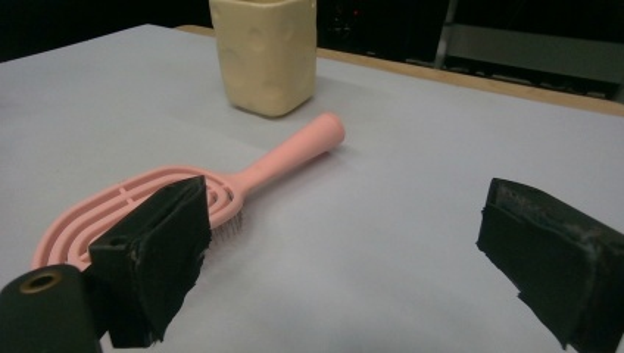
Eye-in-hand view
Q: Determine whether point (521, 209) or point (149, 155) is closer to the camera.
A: Point (521, 209).
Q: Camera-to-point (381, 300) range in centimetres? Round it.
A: About 18cm.
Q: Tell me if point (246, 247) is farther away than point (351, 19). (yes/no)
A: No.
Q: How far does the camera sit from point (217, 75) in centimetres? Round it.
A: About 43cm.
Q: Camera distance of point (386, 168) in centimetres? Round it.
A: About 27cm.
